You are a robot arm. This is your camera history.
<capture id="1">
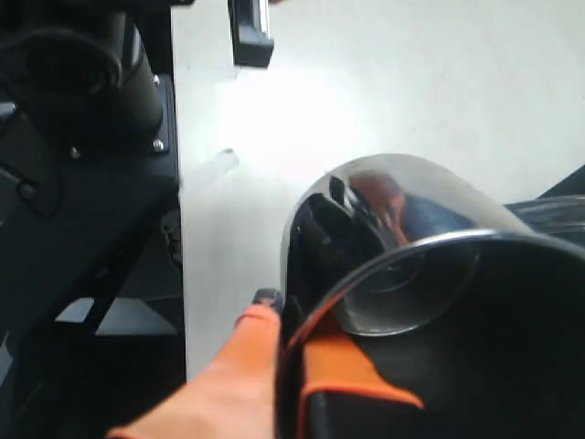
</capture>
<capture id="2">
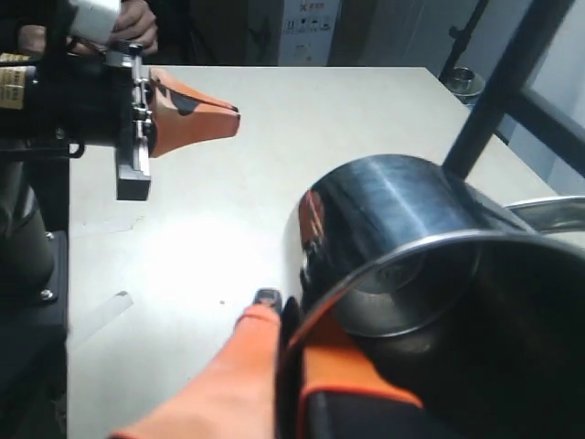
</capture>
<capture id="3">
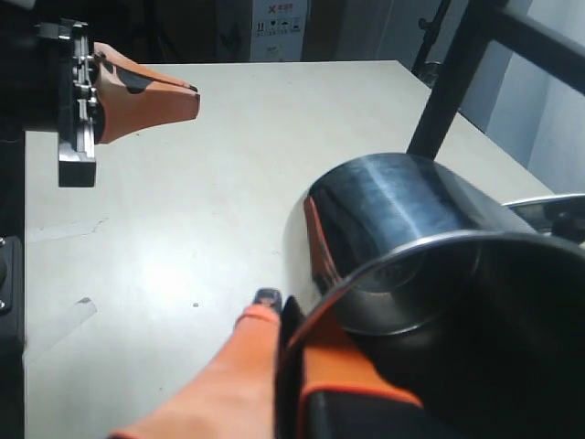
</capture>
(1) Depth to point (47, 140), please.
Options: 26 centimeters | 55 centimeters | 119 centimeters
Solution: 55 centimeters
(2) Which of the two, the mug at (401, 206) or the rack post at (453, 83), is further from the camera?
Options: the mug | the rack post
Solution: the rack post
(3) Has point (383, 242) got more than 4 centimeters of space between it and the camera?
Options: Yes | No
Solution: Yes
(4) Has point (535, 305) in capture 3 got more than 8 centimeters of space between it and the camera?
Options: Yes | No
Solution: Yes
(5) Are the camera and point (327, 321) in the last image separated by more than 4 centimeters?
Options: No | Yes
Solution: Yes
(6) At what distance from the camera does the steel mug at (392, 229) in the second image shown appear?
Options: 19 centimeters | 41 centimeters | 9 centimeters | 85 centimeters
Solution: 9 centimeters
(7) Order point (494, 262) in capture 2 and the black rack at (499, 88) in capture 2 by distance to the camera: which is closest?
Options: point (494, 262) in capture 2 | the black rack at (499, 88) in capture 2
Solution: point (494, 262) in capture 2
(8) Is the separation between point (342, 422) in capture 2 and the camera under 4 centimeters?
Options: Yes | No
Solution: No
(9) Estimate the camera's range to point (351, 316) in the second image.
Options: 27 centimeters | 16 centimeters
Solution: 16 centimeters
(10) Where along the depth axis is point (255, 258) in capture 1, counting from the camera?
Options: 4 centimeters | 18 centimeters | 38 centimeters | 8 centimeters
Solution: 38 centimeters
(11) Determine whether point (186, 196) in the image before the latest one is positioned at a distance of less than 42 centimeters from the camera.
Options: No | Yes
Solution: No
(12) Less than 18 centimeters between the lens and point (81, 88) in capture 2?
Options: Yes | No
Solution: No
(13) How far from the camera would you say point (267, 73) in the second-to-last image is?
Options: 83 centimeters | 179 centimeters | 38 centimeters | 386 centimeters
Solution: 83 centimeters
